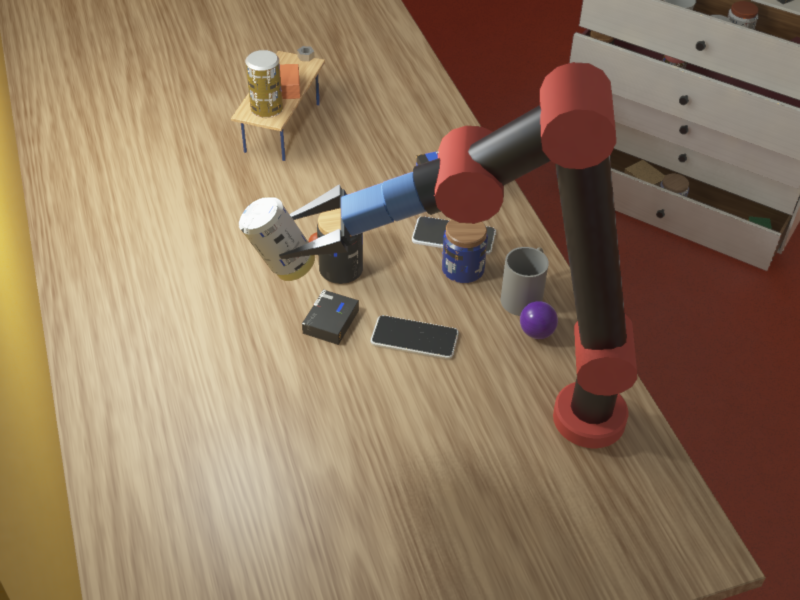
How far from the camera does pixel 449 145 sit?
56.59 inches

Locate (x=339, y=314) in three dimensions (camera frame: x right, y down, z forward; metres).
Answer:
(-0.107, 0.026, 1.885)

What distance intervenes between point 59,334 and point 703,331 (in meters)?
1.96

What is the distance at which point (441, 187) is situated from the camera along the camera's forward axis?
1.40 m

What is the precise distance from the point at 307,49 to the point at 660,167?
1.66 meters

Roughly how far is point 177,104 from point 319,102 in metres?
0.31

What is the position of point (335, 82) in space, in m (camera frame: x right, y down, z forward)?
(-0.146, -0.493, 2.418)

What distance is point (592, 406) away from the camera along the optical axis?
5.536ft

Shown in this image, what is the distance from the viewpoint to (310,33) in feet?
8.38

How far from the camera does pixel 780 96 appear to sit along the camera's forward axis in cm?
308.4

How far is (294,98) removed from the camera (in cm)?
219.8

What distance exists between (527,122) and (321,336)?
0.68 meters

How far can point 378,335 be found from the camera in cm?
188.0

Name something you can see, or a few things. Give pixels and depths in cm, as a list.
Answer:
- box (330, 317): 188.0 cm
- ball (538, 320): 184.4 cm

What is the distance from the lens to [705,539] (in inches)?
63.64

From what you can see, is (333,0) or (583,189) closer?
(583,189)

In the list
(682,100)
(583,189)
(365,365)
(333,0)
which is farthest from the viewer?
(682,100)

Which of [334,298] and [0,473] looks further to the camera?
[334,298]
